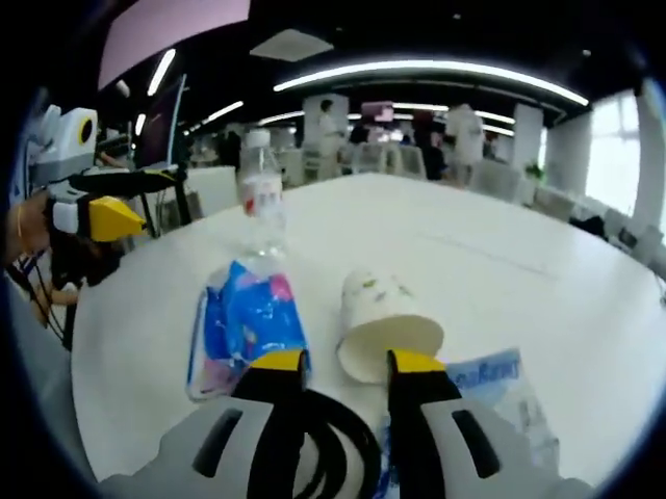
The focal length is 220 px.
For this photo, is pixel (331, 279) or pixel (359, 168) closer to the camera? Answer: Pixel (331, 279).
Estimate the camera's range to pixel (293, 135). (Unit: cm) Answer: 502.7 cm.
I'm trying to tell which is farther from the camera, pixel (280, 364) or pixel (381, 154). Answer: Pixel (381, 154).
